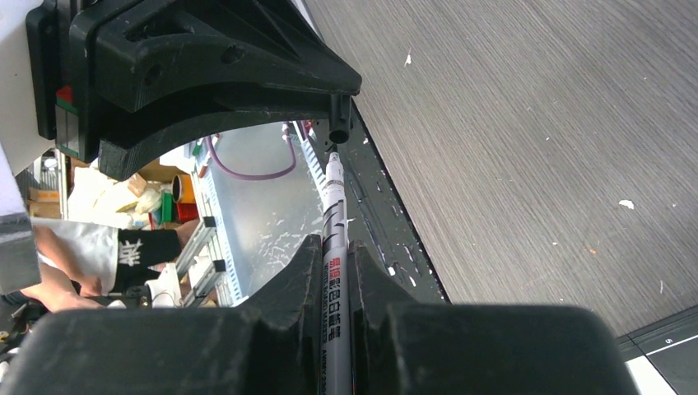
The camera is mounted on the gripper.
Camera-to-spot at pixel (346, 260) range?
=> I'd estimate 13.0 cm.
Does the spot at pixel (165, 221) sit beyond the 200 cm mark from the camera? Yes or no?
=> Yes.
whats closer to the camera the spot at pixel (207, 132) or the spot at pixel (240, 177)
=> Going with the spot at pixel (207, 132).
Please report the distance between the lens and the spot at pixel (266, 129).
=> About 69.2 cm from the camera.
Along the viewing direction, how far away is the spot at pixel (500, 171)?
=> Roughly 35.4 cm from the viewpoint.
